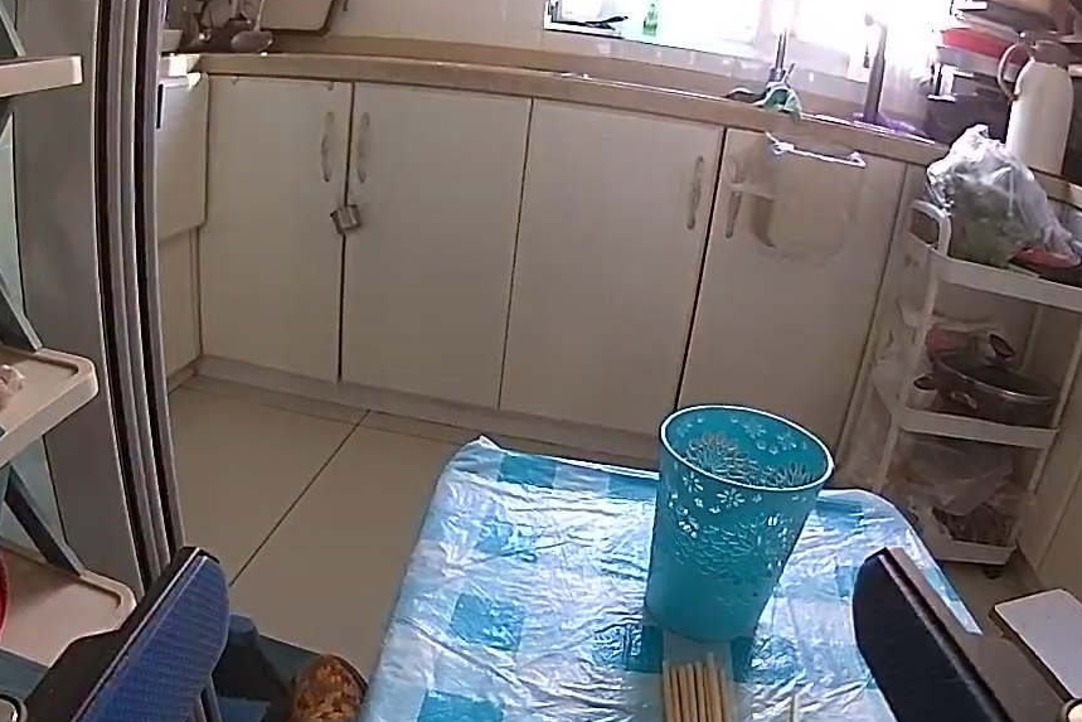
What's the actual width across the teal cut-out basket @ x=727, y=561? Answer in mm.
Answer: 110 mm
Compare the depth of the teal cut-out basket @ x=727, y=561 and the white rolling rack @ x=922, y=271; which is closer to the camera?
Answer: the teal cut-out basket
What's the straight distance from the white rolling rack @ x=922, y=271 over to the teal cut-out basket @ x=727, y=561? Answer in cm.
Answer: 94.1 cm
